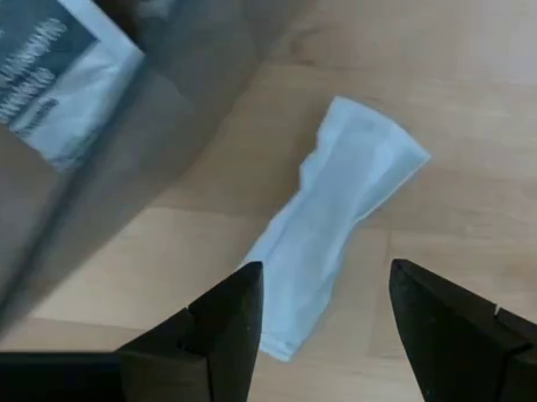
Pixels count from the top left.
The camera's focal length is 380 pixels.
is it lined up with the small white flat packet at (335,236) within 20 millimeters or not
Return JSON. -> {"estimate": true}
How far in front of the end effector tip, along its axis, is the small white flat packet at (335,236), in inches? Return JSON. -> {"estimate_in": 0.6}
